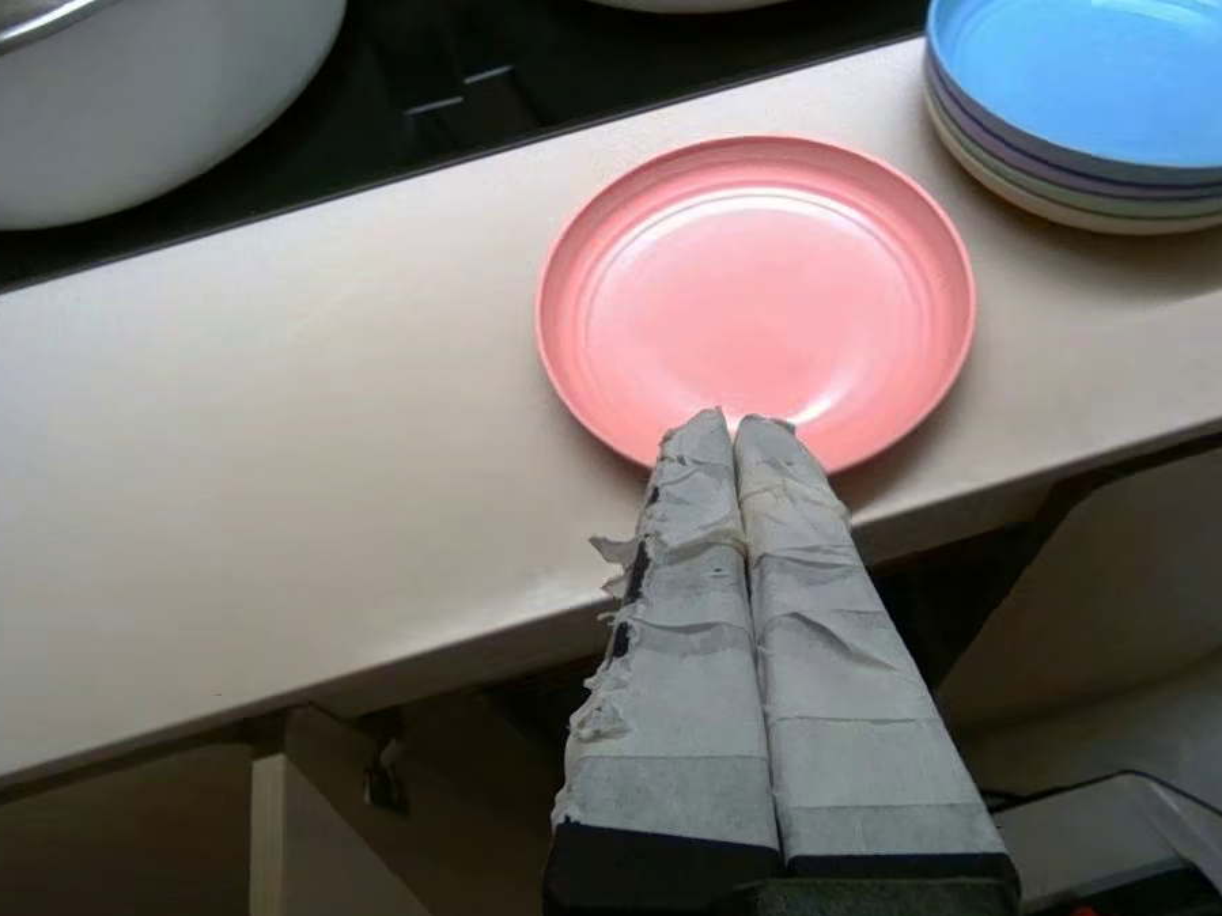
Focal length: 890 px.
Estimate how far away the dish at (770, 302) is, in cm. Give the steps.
True size ≈ 20.2 cm
Edges: (537, 294), (976, 310)
Size in pixels = √((976 - 537)² + (310 - 294)²) = 439 px
Depth = focal length × true size / size in pixels = 890 × 20.2 / 439 = 41.0 cm
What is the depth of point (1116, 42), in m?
0.47
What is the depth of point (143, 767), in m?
0.40
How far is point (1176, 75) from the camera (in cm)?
45.0
